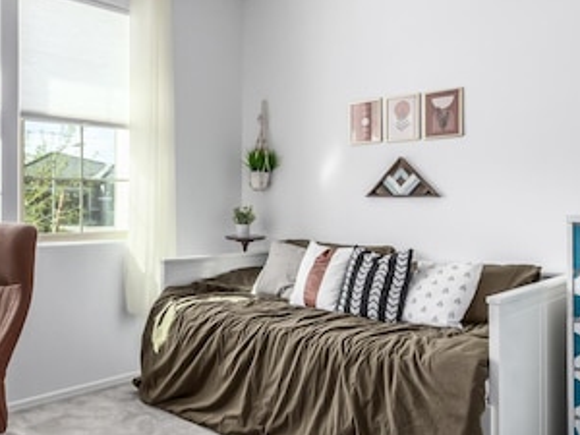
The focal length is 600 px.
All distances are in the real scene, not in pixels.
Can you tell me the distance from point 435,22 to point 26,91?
2457 mm

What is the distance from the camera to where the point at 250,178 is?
4501 mm

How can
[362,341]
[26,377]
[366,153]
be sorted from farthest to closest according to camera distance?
[366,153]
[26,377]
[362,341]

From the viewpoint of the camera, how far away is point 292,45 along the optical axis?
14.3 ft

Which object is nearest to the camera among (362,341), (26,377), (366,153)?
(362,341)

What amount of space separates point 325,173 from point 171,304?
1421 millimetres

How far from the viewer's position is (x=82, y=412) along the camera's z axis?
10.9ft

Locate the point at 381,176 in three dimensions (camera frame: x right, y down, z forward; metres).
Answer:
(0.57, -0.27, 3.93)

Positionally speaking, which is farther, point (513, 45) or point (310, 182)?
point (310, 182)

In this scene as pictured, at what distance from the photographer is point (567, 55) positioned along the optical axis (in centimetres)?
322

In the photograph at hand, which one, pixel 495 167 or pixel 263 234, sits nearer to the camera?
pixel 495 167

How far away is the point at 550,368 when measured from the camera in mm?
2922

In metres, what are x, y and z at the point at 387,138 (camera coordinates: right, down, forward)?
(0.60, -0.51, 3.89)

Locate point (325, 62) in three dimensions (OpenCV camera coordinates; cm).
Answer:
(24, -108, 418)

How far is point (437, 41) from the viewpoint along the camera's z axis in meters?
3.67

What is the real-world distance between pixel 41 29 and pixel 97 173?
3.11 ft

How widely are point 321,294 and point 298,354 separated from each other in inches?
25.3

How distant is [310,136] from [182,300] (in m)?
1.51

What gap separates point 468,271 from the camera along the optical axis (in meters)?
3.21

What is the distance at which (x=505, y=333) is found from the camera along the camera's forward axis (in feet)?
8.10

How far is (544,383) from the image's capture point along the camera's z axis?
2.84 m

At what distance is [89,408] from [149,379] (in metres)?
0.37

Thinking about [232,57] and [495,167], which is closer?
[495,167]
